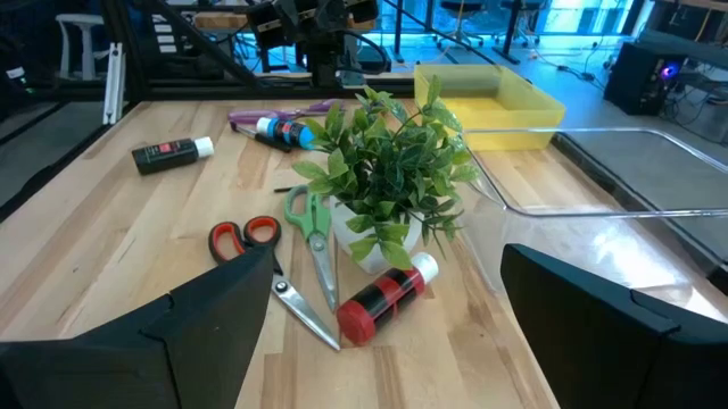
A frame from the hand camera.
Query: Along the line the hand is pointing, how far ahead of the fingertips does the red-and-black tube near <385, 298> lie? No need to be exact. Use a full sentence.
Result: The forward offset of the red-and-black tube near <385, 298> from the gripper's fingertips along the tool axis is 0.15m.
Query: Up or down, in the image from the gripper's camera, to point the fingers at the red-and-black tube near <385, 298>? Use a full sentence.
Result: In the wrist camera frame, the gripper points at the red-and-black tube near <385, 298> by going down.
